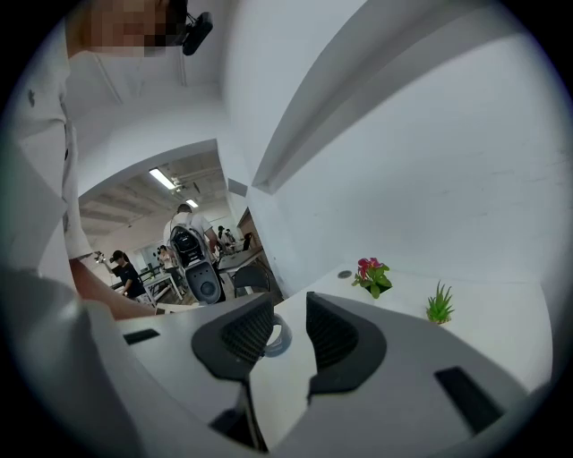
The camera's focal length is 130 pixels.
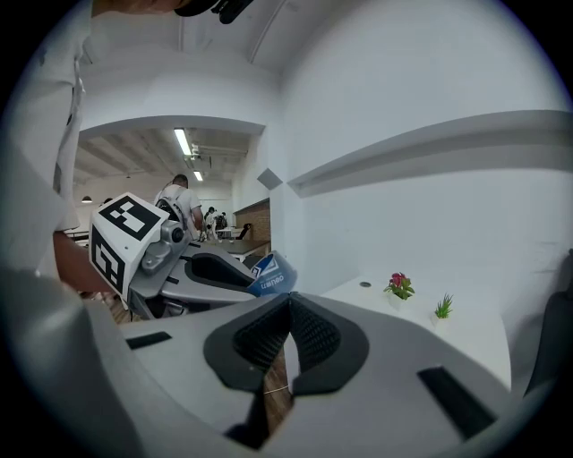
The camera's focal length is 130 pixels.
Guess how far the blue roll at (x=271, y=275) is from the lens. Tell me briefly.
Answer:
I'd say 15.8 centimetres.
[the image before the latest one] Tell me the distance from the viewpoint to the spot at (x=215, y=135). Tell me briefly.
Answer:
About 113.9 centimetres.
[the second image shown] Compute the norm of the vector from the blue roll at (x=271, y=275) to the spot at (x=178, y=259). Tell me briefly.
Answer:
They're about 11.0 centimetres apart.
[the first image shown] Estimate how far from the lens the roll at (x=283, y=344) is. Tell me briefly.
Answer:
Close to 21.2 centimetres.
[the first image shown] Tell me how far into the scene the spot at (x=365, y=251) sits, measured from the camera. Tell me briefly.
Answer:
About 54.0 centimetres.
